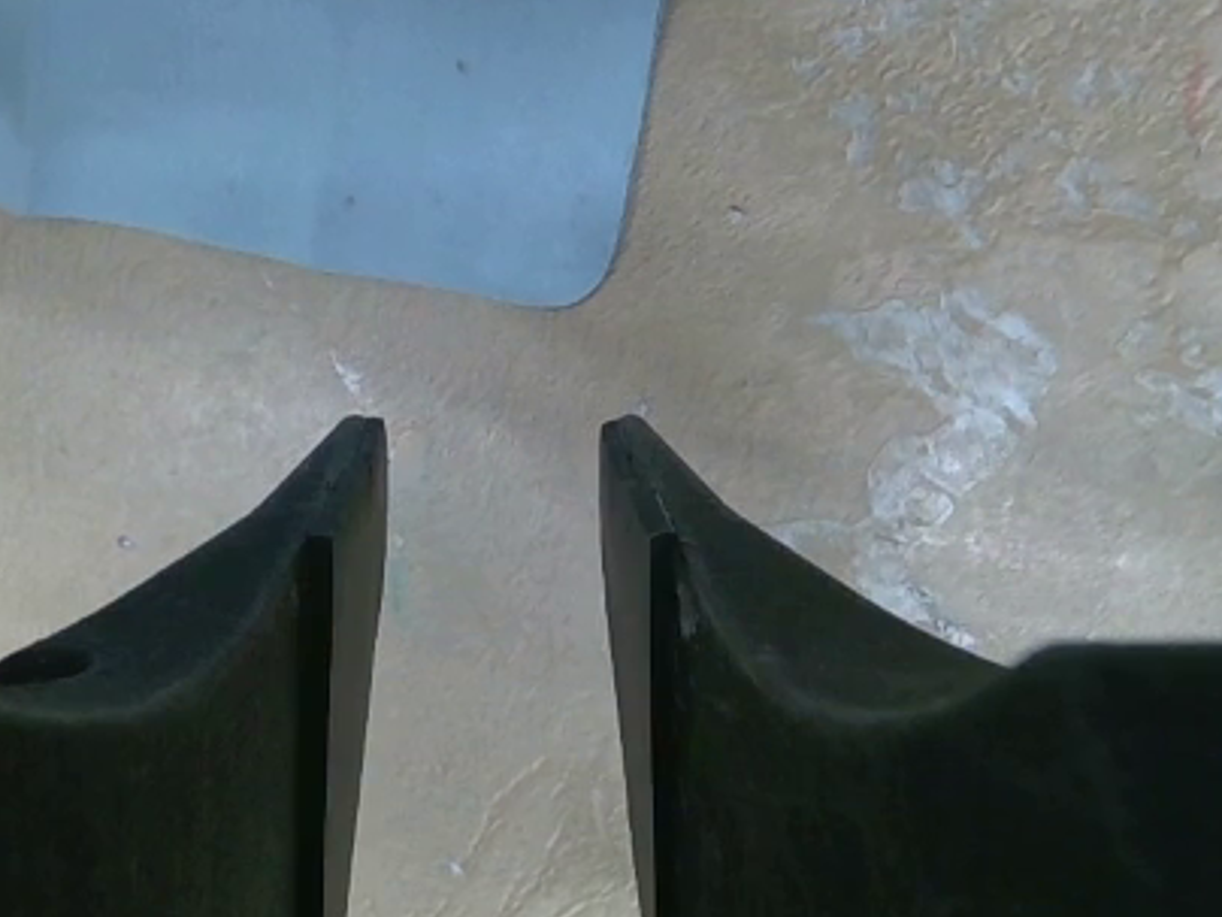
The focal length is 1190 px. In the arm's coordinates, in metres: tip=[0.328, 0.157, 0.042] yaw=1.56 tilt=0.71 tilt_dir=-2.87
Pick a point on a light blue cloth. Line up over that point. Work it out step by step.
Light blue cloth: at (310, 28)
Where the gripper would land: (540, 378)
Offset right in the picture ≈ -0.033 m
Offset up in the picture ≈ 0.051 m
Picture right, in the arm's axes = (cos(yaw), sin(yaw)) = (cos(1.56), sin(1.56)) = (0.011, 1.000)
Picture up, in the arm's axes = (-sin(yaw), cos(yaw)) = (-1.000, 0.011)
Move = offset right × picture right + offset up × picture up = -0.033 × (0.011, 1.000) + 0.051 × (-1.000, 0.011) = (-0.051, -0.032) m
Target = tip + move = (0.328, 0.157) + (-0.051, -0.032) = (0.277, 0.125) m
Distance to move = √((-0.051)² + (-0.032)²) = 0.060 m
Lined up before moving (within 0.02 m)? 0.060 ≥ 0.02, so no
